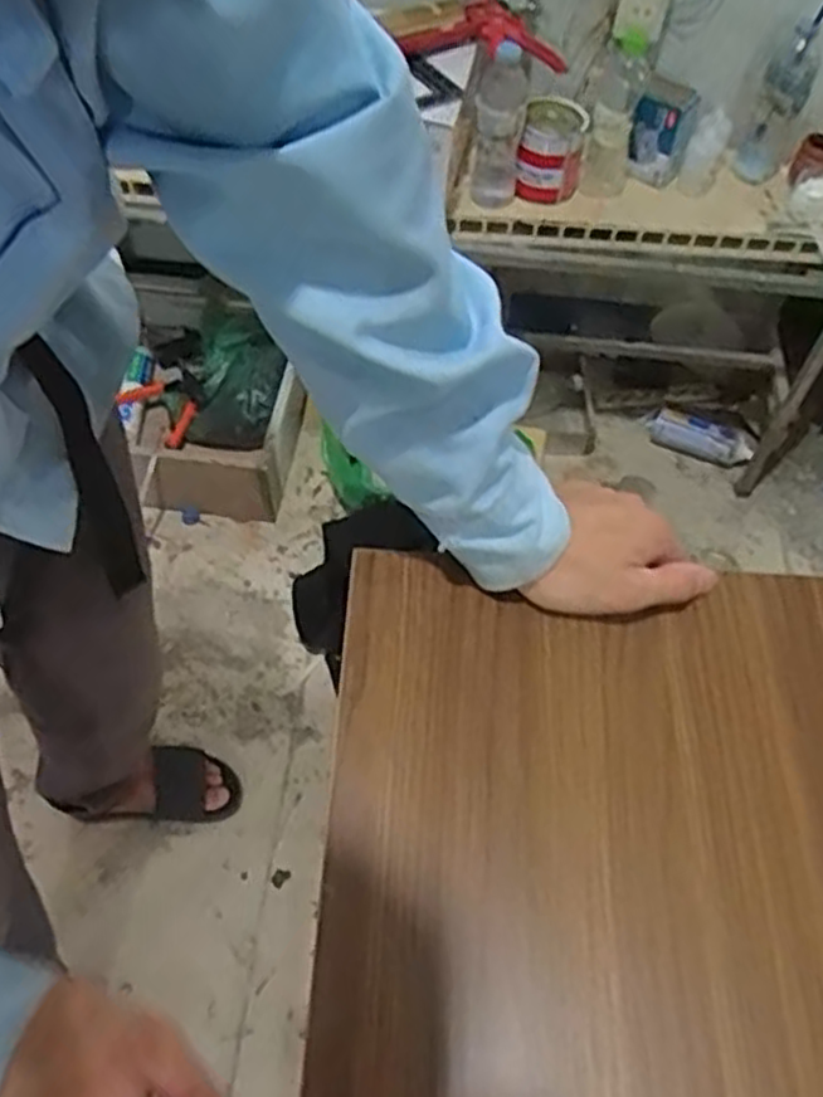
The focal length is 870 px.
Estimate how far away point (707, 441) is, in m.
1.652
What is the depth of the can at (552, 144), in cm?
124.0
